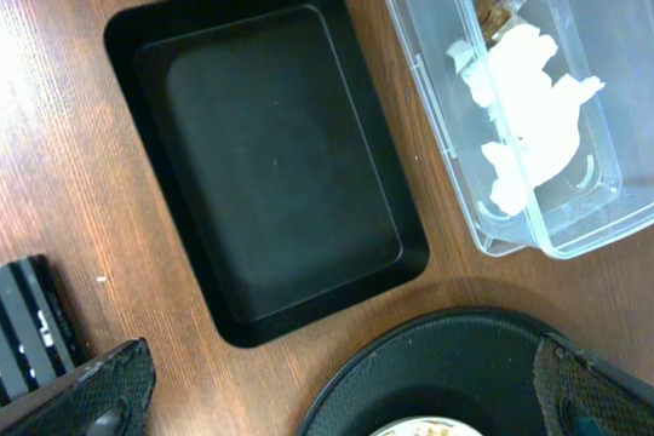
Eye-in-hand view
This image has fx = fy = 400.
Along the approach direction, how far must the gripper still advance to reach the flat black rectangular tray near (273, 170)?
around 0.259 metres
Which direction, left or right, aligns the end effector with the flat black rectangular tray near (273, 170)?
left
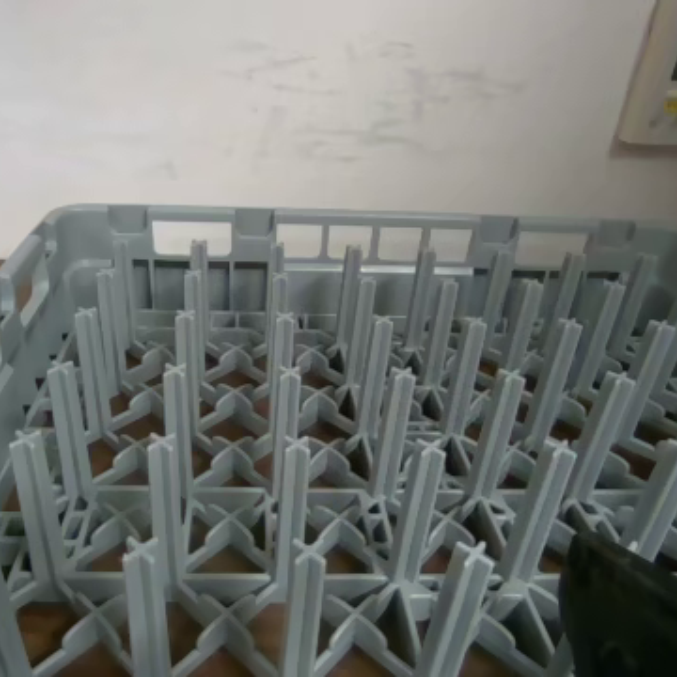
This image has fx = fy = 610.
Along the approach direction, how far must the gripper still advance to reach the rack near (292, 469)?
around 0.129 metres
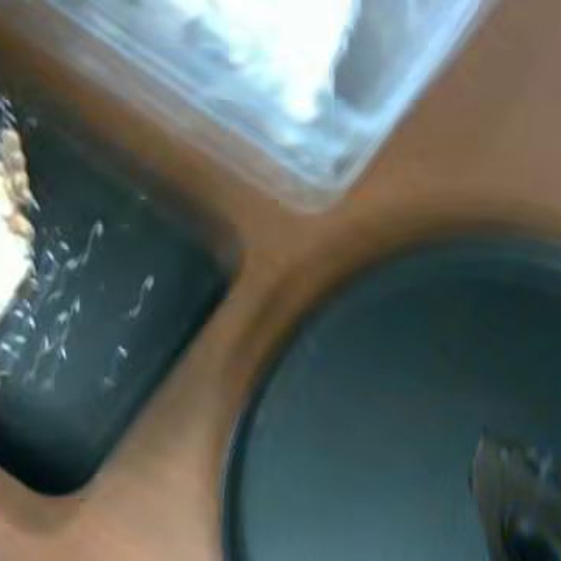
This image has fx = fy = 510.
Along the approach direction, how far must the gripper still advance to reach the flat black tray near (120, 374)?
around 0.195 metres
